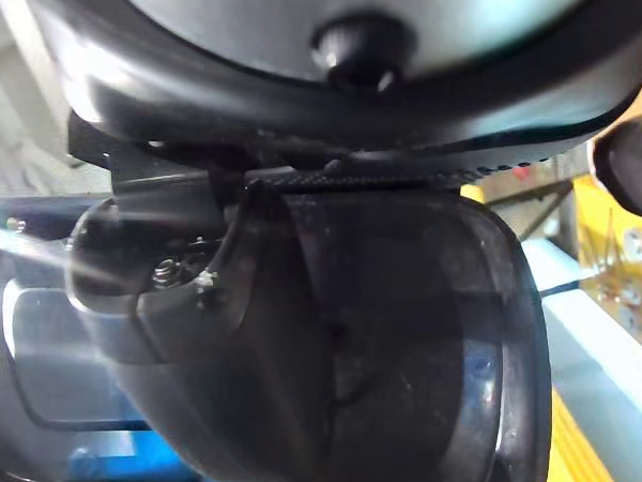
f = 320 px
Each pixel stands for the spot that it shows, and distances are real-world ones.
Can you estimate how far the point at (x=97, y=115) is from the point at (x=307, y=286)?
5.8 cm
Can you estimate how far the point at (x=295, y=333) is from the point at (x=50, y=370)?
10.6 cm
Can you estimate how far the point at (x=78, y=125) is from the point at (x=188, y=460)?
8.0 cm
